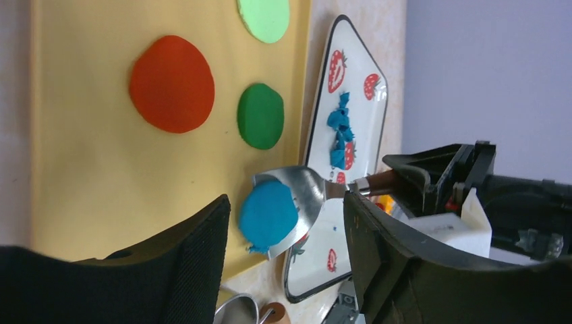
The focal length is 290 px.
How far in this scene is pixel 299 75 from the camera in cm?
30.4

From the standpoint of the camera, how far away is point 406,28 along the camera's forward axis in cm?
67.2

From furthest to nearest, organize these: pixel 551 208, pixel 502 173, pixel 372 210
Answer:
pixel 502 173, pixel 551 208, pixel 372 210

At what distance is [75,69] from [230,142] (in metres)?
0.117

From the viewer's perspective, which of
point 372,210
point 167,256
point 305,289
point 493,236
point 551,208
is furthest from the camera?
point 305,289

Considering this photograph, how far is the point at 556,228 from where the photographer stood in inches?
7.48

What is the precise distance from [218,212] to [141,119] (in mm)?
95

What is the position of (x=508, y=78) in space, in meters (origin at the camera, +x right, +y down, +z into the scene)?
(0.487, -0.186, 0.643)

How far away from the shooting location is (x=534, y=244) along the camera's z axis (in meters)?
0.198

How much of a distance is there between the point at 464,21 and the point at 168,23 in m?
0.702

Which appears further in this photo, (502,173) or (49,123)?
(502,173)

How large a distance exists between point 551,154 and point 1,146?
2.899 ft

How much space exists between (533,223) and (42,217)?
291 millimetres

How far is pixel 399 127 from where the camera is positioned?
2.392ft

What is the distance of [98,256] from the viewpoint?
163 millimetres

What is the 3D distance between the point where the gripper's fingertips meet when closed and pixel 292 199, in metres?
0.118

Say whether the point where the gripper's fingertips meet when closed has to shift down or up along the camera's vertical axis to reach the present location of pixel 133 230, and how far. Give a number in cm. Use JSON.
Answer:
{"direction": "down", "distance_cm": 2.3}

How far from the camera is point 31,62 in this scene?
129mm

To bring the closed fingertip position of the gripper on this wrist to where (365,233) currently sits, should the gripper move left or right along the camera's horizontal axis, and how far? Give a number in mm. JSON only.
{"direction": "right", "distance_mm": 28}

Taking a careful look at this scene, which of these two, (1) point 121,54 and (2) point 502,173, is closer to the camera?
(1) point 121,54

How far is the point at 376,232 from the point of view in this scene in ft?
0.316

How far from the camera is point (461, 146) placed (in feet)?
0.868

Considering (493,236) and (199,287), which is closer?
(199,287)

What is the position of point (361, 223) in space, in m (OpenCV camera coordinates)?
(0.028, 0.024, 0.114)

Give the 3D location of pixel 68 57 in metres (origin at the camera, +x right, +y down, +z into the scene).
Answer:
(-0.108, -0.051, 0.140)

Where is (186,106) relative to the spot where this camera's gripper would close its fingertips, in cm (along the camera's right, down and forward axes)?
(-7.1, -5.7, 4.7)

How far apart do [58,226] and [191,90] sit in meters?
0.108
